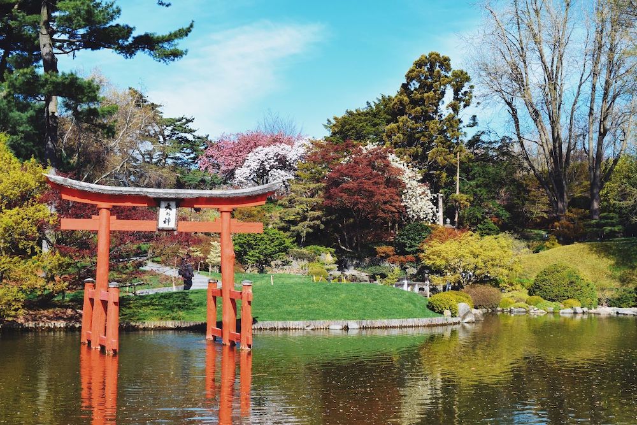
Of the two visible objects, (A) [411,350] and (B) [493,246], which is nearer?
(A) [411,350]

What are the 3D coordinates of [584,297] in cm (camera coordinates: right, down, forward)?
(1260, 405, 3045)

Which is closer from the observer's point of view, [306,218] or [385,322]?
[385,322]

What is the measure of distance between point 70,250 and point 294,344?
7300mm

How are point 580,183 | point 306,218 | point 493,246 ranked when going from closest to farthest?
1. point 493,246
2. point 306,218
3. point 580,183

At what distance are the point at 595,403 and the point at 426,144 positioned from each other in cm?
3257

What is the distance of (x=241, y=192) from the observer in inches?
652

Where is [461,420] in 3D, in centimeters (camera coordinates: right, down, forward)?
(223, 323, 1001)

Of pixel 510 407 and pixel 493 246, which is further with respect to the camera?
pixel 493 246

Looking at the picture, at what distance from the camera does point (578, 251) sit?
36.7m

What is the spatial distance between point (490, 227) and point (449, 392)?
102ft

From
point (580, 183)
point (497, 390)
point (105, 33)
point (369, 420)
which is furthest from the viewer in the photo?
point (580, 183)

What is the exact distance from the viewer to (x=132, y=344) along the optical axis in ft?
56.0

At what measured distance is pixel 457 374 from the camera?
14.0m

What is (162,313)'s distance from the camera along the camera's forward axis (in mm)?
21375

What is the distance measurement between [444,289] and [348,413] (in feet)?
69.5

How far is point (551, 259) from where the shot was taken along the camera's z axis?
36125 mm

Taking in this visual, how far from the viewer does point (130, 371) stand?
13203 mm

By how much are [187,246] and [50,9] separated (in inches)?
405

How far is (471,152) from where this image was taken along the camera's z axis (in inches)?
1829

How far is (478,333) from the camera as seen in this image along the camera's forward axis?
21078 mm

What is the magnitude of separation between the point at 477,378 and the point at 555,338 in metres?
7.94

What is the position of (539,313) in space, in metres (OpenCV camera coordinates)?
(10.00, 4.54, 29.02)
